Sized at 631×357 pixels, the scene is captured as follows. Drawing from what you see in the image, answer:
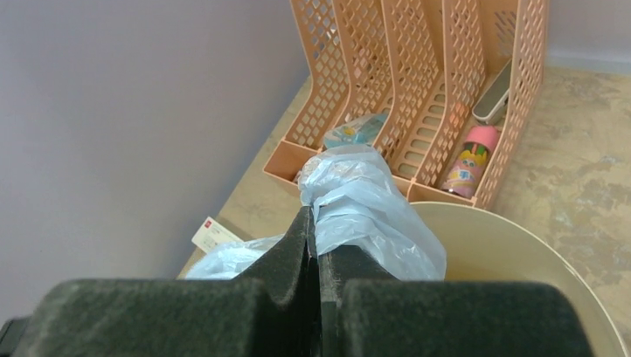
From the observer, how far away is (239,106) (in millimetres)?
744

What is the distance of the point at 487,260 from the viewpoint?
0.321 metres

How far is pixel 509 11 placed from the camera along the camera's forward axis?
1.618 ft

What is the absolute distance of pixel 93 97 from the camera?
545 millimetres

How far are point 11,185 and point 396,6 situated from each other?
562mm

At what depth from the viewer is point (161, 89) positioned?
0.616 m

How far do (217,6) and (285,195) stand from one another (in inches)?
13.67

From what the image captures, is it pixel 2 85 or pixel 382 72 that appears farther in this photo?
pixel 382 72

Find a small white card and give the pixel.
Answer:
(217,236)

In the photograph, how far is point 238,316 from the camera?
3.2cm

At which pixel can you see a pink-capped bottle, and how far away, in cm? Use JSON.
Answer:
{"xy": [469, 161], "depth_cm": 51.7}

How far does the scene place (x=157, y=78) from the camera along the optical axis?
60.7 cm

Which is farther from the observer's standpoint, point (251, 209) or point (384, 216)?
point (251, 209)

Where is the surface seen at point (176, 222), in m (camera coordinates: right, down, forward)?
(-0.261, 0.082, 0.713)

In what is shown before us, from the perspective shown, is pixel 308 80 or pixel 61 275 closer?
pixel 61 275

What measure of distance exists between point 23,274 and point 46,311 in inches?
26.02

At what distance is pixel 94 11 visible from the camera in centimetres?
51.3

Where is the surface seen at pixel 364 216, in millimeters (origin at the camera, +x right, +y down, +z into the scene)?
(15, 12, 118)

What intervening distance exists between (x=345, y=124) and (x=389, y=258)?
1.675 ft
